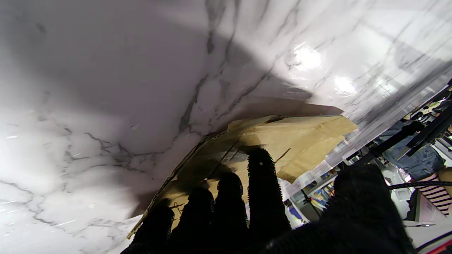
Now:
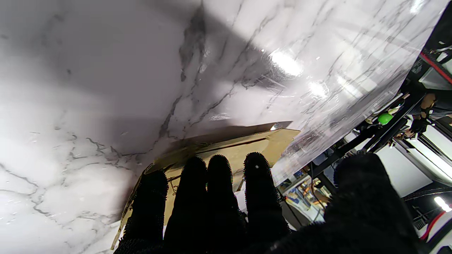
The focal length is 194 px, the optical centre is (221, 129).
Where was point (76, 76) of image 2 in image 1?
[54, 37]
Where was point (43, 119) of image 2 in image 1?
[18, 104]
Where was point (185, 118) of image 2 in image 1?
[211, 107]
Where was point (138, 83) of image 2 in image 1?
[148, 52]
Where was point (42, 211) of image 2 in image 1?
[45, 220]
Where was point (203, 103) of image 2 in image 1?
[234, 88]
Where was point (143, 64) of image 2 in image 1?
[154, 20]
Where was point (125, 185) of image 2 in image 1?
[142, 190]
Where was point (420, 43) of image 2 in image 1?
out of view
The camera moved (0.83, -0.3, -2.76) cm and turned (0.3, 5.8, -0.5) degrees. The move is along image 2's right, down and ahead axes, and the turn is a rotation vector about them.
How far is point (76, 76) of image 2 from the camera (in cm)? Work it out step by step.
In image 1: (54, 37)
Lens distortion: small
Without the rotation = (54, 37) rotated by (-0.3, -5.8, 0.5) degrees = (18, 27)
Parallax in x = 18 - 76 = -58 px
Pixels from centre = 18 - 221 = -203 px
Depth = (focal length * move right - pixels from centre * move ahead) / parallax = (194 * 0.83 - (-203) * (-2.76)) / (-58) = (161.02 - 560.28) / (-58) = -399.26 / (-58) = 6.9 cm
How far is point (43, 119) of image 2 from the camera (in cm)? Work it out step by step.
In image 1: (18, 104)
Lens distortion: small
Without the rotation = (18, 104) rotated by (-0.3, -5.8, 0.5) degrees = (-28, 100)
Parallax in x = -28 - 43 = -71 px
Pixels from centre = -28 - 221 = -249 px
Depth = (focal length * move right - pixels from centre * move ahead) / parallax = (194 * 0.83 - (-249) * (-2.76)) / (-71) = (161.02 - 687.24) / (-71) = -526.22 / (-71) = 7.4 cm
